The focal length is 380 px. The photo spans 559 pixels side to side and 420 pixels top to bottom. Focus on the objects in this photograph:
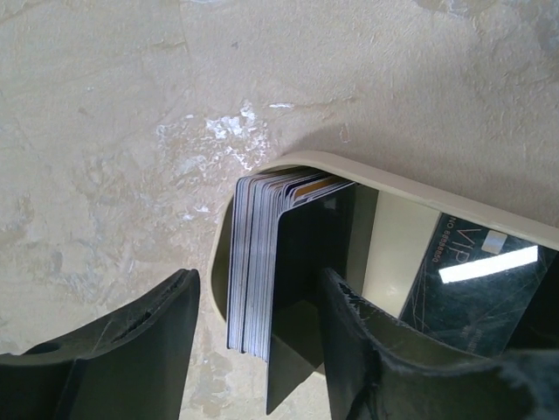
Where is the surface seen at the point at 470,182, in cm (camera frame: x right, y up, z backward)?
(9.3, 1.3, -18.3)

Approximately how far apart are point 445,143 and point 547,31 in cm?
5.9

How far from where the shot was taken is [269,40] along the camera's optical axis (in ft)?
0.623

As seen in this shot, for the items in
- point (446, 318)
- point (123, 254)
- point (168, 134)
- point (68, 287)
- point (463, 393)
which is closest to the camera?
point (463, 393)

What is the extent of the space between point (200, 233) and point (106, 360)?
0.169 metres

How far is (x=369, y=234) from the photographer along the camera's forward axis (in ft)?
0.647

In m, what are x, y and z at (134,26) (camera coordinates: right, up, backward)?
(-0.080, 0.101, -0.206)

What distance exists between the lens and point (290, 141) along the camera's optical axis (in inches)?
7.91

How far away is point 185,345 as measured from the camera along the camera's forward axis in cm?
11.9

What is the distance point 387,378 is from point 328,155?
0.144m

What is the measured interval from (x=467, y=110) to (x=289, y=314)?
12.4cm

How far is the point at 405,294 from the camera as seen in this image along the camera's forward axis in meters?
0.204

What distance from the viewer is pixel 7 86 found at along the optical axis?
0.781 feet

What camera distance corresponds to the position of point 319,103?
0.192 metres

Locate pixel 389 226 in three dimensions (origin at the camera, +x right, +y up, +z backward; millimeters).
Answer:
(58, -9, -197)

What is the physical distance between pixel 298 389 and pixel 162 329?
7.10 inches

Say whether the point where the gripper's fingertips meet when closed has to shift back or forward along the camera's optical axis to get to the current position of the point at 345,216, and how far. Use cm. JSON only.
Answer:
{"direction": "forward", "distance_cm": 2.1}

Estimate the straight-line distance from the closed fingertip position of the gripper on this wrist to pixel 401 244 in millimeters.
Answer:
89

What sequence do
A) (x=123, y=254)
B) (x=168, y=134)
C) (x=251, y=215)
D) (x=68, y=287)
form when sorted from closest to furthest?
(x=251, y=215)
(x=168, y=134)
(x=123, y=254)
(x=68, y=287)

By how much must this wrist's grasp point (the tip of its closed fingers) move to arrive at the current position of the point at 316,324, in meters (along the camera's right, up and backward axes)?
(0.025, -0.022, -0.012)

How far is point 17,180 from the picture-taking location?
25.7cm

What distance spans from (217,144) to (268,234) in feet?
0.297

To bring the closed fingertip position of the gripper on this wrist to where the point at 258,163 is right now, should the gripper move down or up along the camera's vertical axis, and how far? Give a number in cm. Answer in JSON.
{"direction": "up", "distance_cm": 5.2}

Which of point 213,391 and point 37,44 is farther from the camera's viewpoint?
point 213,391

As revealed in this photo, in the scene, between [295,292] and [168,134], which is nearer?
[295,292]

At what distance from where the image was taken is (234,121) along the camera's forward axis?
206mm

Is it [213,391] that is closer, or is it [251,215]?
[251,215]
